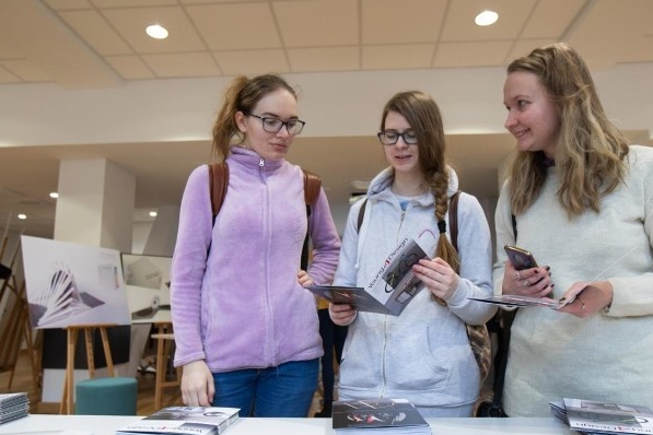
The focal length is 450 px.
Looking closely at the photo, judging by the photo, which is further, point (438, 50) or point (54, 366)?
point (54, 366)

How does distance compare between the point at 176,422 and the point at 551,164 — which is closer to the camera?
the point at 176,422

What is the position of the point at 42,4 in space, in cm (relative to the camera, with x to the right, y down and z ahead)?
(-207, -154, 349)

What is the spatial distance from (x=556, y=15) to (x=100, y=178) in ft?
15.3

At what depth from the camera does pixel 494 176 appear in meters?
5.81

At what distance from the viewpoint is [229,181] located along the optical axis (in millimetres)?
1374

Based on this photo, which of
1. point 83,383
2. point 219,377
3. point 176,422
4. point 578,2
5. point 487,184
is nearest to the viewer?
point 176,422

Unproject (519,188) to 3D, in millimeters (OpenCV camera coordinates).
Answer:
(543, -79, 1272)

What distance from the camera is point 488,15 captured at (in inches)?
141

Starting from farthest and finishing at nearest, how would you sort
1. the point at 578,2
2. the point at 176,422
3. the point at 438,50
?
the point at 438,50, the point at 578,2, the point at 176,422

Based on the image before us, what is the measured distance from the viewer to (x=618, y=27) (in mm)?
3558

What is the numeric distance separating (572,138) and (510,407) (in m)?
0.71

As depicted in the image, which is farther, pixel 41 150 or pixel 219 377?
pixel 41 150

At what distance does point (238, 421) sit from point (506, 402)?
2.31ft

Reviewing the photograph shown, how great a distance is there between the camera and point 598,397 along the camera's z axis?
1.01m

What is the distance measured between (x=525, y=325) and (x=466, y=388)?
0.74 feet

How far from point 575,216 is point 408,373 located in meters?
0.58

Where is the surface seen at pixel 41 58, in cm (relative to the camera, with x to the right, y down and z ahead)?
(-246, -136, 408)

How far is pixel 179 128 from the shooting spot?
14.9ft

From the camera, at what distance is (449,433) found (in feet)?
2.89

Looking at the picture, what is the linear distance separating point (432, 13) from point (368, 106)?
106 centimetres

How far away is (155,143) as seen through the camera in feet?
15.1

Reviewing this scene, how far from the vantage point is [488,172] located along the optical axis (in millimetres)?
5597
